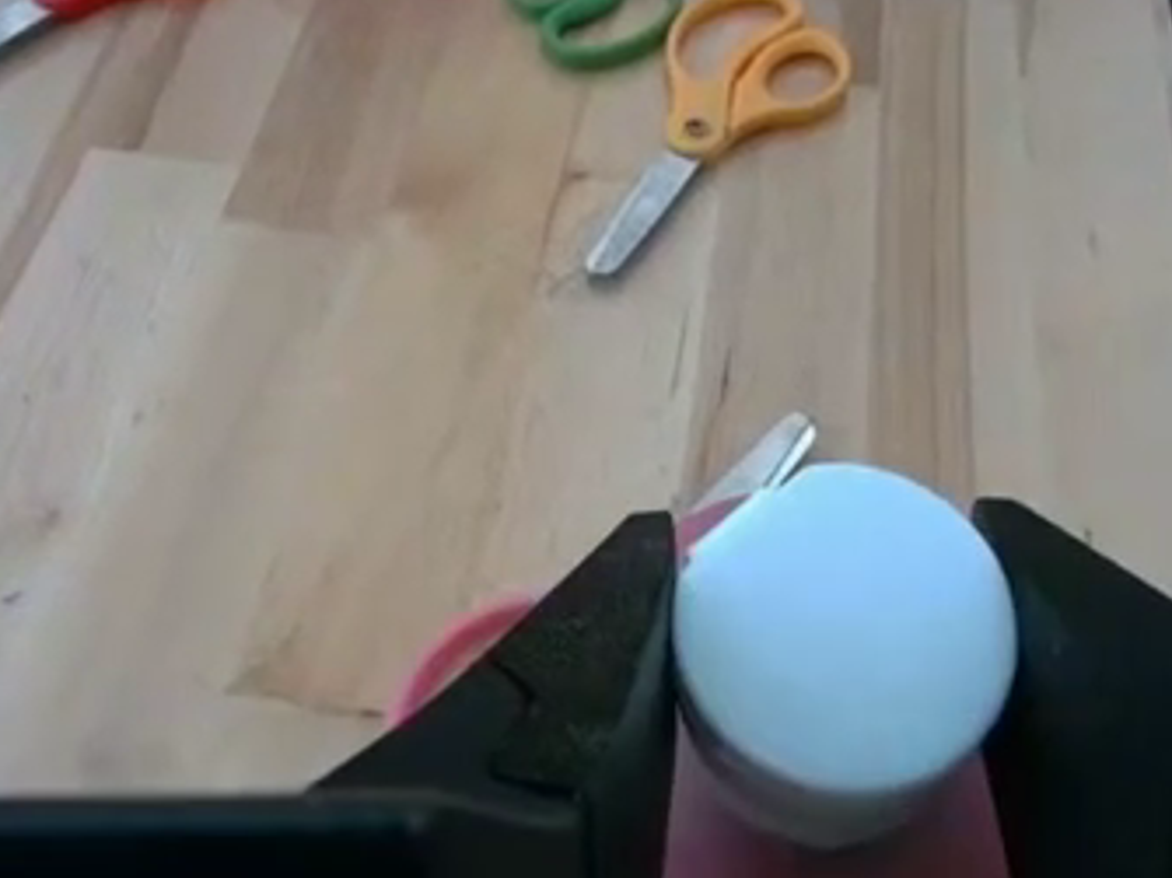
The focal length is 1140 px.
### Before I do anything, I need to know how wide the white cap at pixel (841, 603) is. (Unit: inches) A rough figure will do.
1 inch.

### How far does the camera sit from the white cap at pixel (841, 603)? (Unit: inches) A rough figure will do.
3 inches.

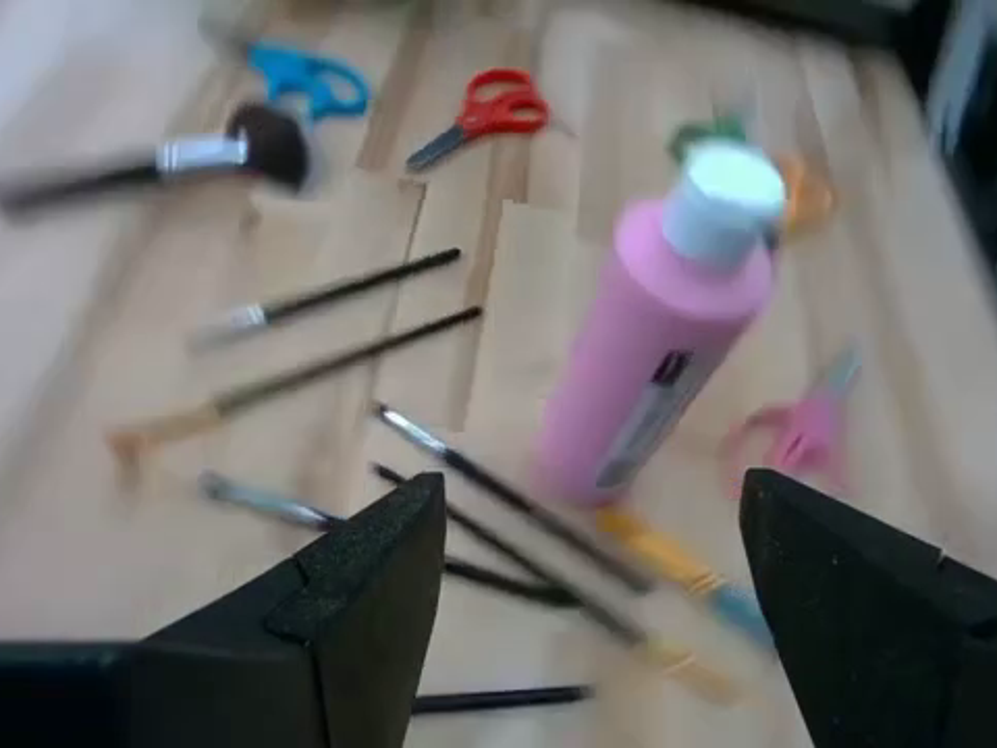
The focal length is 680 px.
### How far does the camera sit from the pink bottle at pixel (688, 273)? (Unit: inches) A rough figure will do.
7 inches.

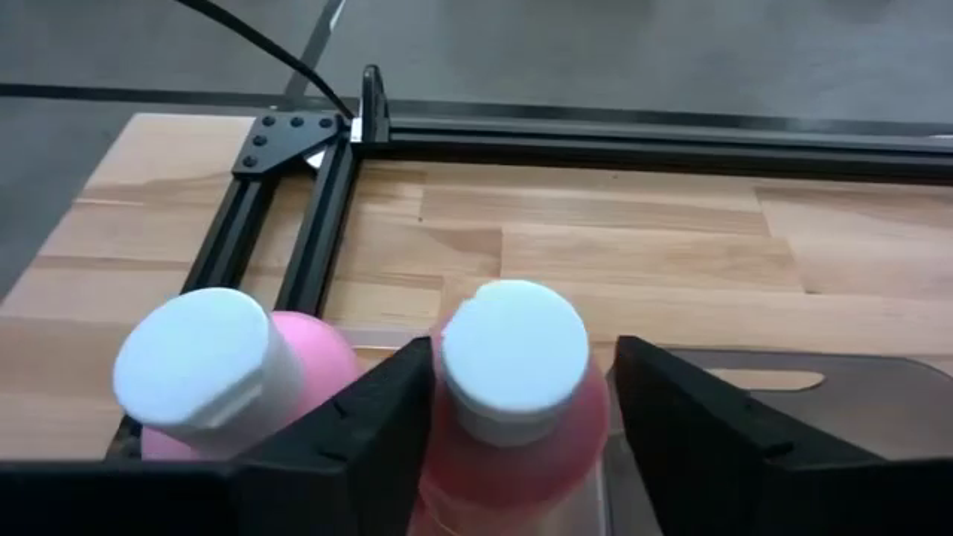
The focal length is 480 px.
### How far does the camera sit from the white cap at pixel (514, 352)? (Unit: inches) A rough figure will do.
3 inches.

